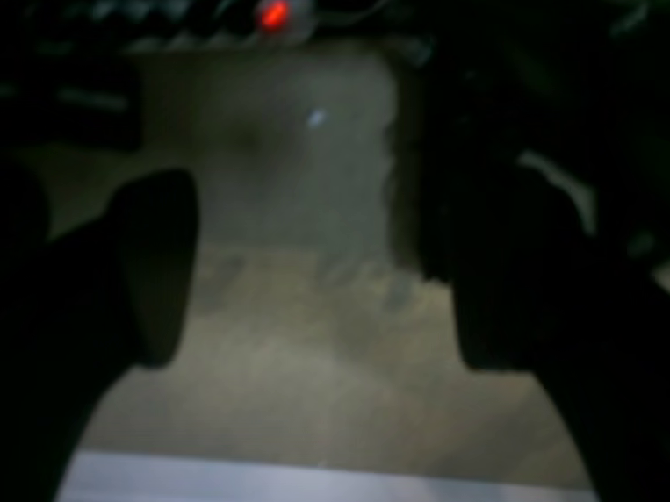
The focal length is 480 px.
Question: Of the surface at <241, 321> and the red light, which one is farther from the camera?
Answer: the surface at <241, 321>

